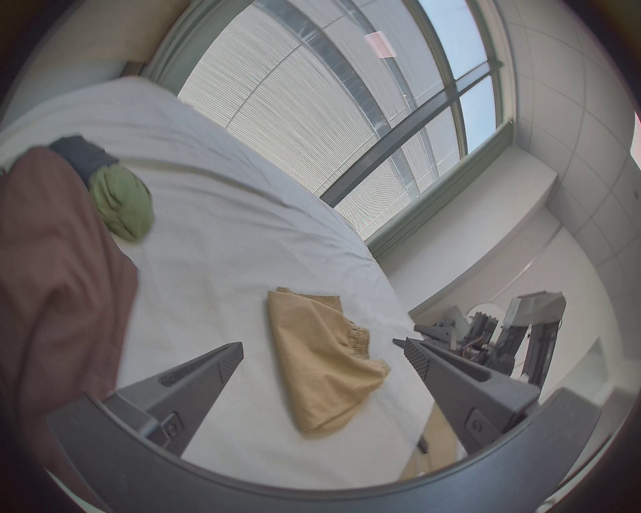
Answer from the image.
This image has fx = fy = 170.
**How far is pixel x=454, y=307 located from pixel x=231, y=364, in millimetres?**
2491 millimetres.

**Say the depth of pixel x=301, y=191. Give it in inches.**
41.4 inches.

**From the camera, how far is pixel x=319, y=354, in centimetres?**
26.3 centimetres.

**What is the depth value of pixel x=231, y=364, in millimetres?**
77 millimetres.

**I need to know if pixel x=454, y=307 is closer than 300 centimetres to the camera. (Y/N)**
Y.

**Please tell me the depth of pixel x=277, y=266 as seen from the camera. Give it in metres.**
0.392 metres.

